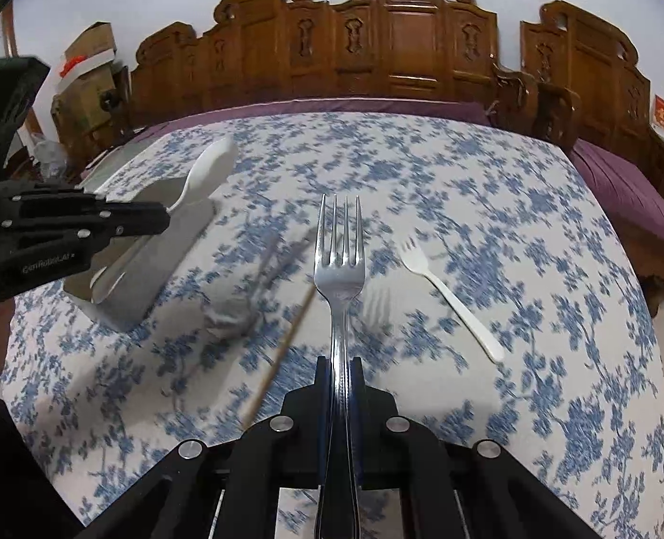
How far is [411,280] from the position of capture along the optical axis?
25.4 cm

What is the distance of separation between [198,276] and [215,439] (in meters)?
0.17

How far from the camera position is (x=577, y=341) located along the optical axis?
7.37 inches

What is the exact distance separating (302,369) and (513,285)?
8.01 inches

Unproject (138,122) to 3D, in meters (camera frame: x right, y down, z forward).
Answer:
(-1.323, -1.048, 1.510)

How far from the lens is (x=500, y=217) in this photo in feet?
1.00

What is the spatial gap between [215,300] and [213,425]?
0.12m

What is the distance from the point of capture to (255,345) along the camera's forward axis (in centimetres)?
22.6

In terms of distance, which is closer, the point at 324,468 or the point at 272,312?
the point at 324,468

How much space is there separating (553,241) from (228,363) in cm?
36.6

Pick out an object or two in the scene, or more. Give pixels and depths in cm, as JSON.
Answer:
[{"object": "metal fork", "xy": [340, 264], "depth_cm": 15.5}]

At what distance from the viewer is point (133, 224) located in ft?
0.47

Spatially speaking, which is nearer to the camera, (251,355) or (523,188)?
(251,355)

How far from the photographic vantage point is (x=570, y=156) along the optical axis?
0.53 meters

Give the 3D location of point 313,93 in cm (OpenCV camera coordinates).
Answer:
(-8.8, -79.8, 115.4)

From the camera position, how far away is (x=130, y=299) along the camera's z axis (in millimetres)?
240

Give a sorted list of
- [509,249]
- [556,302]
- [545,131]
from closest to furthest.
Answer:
[556,302]
[509,249]
[545,131]

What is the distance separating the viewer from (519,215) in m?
0.31
